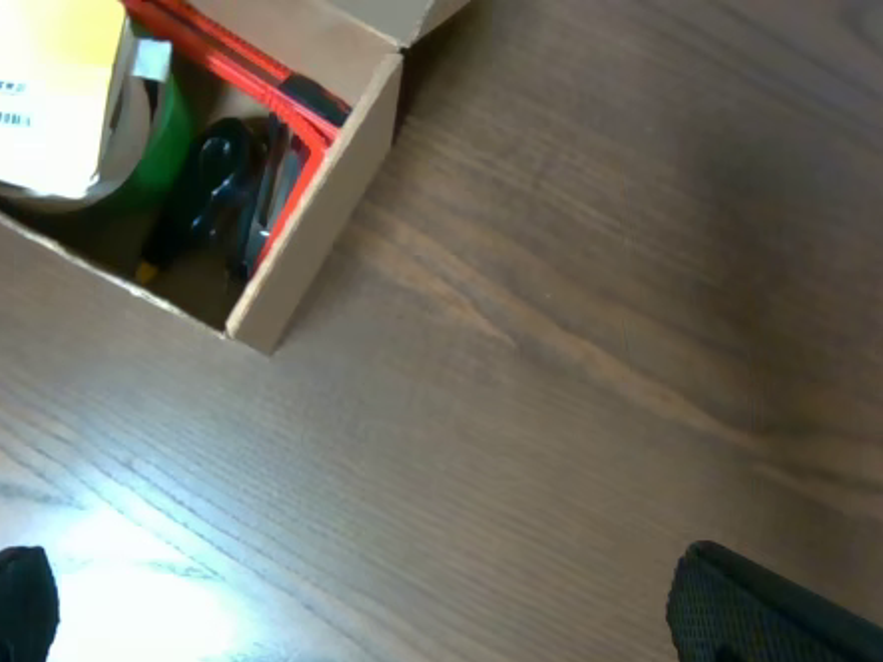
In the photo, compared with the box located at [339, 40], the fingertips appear lower.
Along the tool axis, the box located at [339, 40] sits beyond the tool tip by 0.226 m.
